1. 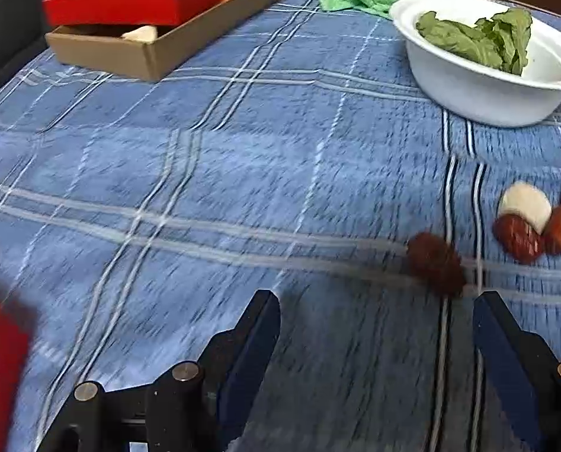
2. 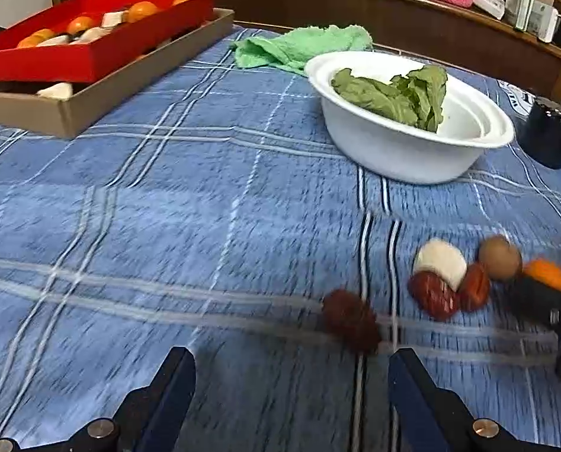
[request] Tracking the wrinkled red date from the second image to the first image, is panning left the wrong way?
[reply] Yes
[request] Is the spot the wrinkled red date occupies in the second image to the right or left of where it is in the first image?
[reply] Left
